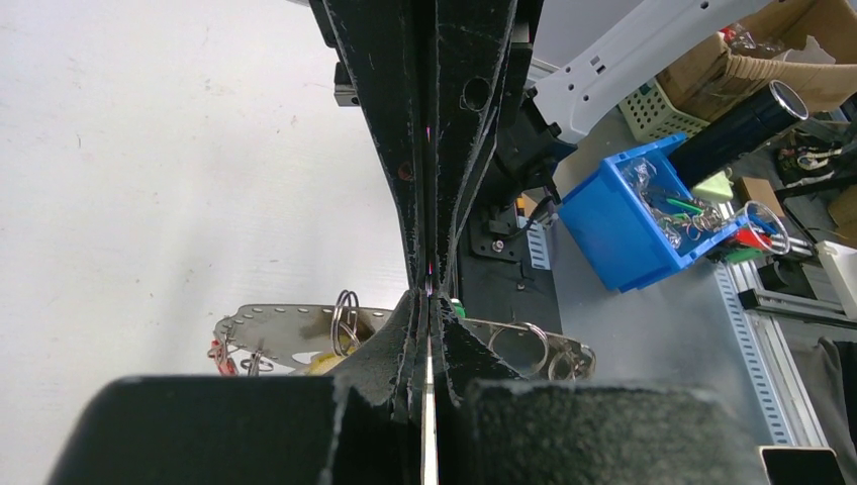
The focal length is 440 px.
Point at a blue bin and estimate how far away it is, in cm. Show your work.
Pixel: (611, 224)
Edges: (606, 157), (685, 267)
Apparent span = √((685 − 606)² + (267 − 157)²) = 135 px
Actual span ≈ 14.9 cm
Depth = focal length × actual span ÷ apparent span = 440 × 14.9 ÷ 135 = 48.6 cm
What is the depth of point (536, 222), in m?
0.577
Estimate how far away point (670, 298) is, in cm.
62.9
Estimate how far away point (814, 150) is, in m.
2.994
